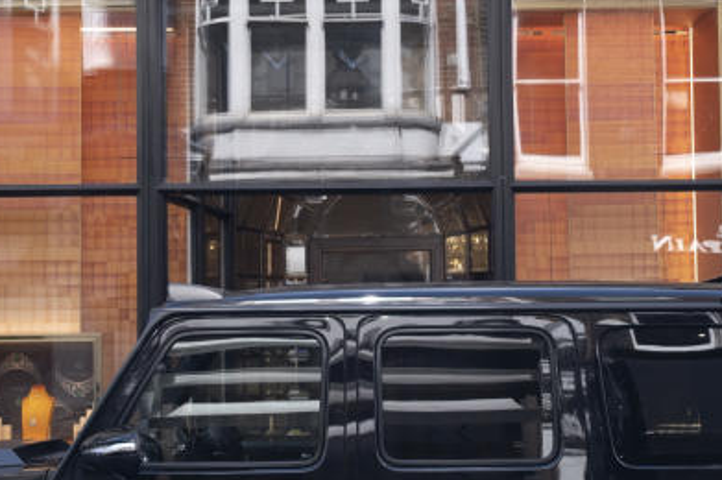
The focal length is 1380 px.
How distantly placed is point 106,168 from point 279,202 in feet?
4.02

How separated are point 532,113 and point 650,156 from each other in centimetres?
89

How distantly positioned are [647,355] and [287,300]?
137cm

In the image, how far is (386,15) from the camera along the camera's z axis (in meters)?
9.71

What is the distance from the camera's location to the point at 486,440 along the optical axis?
16.6 ft

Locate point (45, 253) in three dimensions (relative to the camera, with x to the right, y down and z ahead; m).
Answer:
(-2.19, 0.10, 9.69)

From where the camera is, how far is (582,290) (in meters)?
5.21

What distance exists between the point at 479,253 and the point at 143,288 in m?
2.34

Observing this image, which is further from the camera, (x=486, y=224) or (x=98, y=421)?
(x=486, y=224)

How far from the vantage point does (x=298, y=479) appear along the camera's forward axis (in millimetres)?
5015

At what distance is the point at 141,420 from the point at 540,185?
506cm

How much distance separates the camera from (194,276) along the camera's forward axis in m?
9.64

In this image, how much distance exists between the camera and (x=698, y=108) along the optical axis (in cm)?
968

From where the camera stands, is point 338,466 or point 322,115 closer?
point 338,466

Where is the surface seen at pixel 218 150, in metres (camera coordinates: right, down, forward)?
(-0.98, -0.62, 9.64)

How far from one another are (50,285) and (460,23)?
340 cm

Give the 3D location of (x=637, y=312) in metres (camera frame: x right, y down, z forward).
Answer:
(1.05, 0.28, 5.17)

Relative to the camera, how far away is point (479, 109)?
968 centimetres

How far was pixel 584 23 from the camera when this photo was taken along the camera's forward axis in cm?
972

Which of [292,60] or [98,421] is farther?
[292,60]

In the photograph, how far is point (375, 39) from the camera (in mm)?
9722
